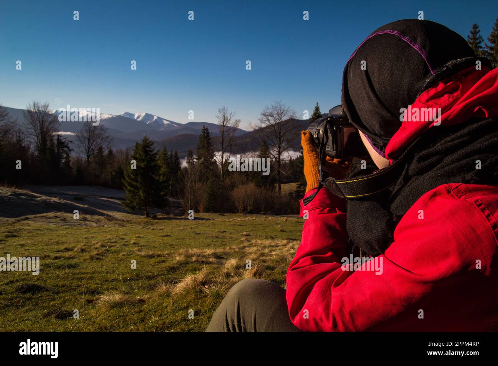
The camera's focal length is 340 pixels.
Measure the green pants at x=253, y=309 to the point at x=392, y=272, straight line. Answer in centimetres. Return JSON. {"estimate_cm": 32.7}
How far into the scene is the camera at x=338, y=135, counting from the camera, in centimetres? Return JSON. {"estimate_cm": 64.3}
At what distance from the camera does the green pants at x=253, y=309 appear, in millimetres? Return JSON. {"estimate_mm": 668}
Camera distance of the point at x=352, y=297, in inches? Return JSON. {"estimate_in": 17.9}
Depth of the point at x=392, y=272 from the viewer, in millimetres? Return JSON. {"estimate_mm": 423}
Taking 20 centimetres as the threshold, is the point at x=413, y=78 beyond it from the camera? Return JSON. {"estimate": true}
